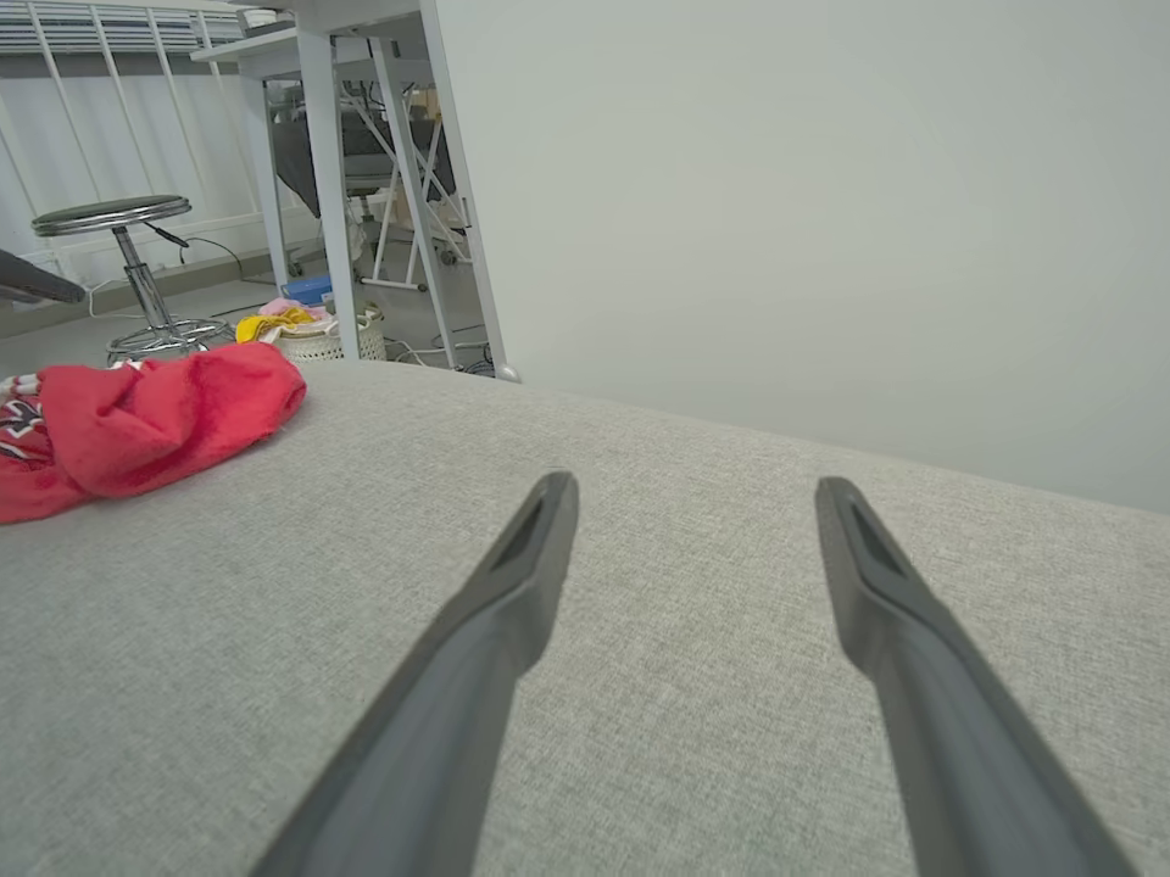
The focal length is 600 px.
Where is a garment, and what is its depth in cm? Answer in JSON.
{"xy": [83, 434], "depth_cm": 28.2}
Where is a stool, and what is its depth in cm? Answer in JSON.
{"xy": [170, 333], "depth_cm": 156.9}
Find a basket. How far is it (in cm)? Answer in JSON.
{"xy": [321, 342], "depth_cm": 136.2}
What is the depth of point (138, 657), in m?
0.208
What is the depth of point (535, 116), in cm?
61.1
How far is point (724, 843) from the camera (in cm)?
14.2
